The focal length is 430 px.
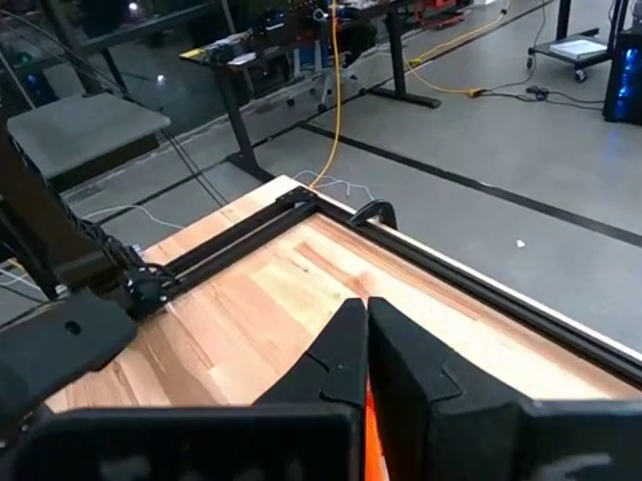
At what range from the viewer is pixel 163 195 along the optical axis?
3.10 metres

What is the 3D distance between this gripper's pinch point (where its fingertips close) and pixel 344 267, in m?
0.57

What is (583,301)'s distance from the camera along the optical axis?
5.395ft

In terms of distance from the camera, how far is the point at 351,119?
3551mm

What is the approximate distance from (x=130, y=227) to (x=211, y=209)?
547 millimetres

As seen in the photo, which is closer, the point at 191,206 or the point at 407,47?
the point at 191,206

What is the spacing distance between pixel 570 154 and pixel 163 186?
2.70 meters

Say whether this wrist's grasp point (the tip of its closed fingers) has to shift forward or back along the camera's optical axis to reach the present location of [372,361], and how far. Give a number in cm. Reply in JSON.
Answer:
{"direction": "back", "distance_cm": 2.1}

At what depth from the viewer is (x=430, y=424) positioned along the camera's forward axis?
5.9 centimetres

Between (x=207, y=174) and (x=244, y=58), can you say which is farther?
(x=207, y=174)

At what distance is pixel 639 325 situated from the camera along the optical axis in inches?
59.45

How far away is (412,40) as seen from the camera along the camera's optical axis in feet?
16.35

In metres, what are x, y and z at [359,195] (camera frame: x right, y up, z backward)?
(0.228, 0.267, -2.595)

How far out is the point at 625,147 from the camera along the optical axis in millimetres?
2425

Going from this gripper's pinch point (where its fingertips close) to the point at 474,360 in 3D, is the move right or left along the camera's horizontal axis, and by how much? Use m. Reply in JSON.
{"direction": "right", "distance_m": 0.166}

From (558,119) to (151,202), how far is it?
9.251 ft

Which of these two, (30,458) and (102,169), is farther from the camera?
(102,169)

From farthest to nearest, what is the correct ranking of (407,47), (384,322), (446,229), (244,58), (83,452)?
1. (407,47)
2. (244,58)
3. (446,229)
4. (384,322)
5. (83,452)

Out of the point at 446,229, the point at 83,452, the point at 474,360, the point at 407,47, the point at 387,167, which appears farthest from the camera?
the point at 407,47

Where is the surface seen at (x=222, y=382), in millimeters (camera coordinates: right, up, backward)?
(-125, -181, -553)

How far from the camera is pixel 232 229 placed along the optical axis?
81.3cm

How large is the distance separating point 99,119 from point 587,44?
3696mm

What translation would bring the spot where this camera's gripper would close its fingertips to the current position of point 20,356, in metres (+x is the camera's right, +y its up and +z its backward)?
(-0.155, -0.036, -0.098)

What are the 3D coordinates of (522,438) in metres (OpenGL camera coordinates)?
(0.017, -0.017, -0.037)

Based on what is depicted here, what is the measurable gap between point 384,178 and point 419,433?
2.69 m

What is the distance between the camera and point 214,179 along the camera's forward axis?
3.14 m

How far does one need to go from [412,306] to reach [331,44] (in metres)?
2.48
